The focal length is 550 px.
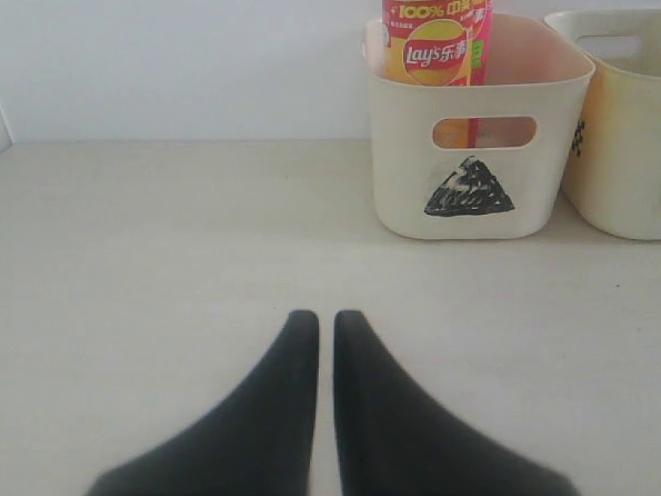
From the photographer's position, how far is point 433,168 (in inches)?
17.16

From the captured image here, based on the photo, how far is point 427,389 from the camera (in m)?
0.350

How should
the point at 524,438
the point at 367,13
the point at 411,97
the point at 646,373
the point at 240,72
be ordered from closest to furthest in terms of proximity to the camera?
1. the point at 524,438
2. the point at 646,373
3. the point at 411,97
4. the point at 367,13
5. the point at 240,72

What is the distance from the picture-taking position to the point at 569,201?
535mm

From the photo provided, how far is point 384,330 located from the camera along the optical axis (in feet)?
1.297

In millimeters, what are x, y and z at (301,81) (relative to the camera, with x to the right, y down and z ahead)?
(-35, -199, 647)

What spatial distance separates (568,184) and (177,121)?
46.0 cm

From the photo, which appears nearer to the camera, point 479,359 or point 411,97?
point 479,359

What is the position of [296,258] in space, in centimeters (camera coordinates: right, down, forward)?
(-3.0, 0.9, 47.5)

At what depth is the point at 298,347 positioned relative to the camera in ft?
0.320

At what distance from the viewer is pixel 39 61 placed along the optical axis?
64.9 cm

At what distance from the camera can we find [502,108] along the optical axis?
0.399 m

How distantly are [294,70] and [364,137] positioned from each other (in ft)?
0.392

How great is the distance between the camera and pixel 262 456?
6.3 cm

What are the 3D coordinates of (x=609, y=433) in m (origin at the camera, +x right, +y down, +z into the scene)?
(0.159, 0.105, 0.319)

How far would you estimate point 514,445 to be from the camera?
316 millimetres

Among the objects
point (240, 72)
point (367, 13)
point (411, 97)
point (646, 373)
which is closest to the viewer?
point (646, 373)

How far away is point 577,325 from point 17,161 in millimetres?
643

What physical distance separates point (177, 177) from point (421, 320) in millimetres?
348

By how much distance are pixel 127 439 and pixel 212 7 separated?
468 mm

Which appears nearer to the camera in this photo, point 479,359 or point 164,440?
point 164,440

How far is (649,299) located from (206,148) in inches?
19.84

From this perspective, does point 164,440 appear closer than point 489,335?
Yes
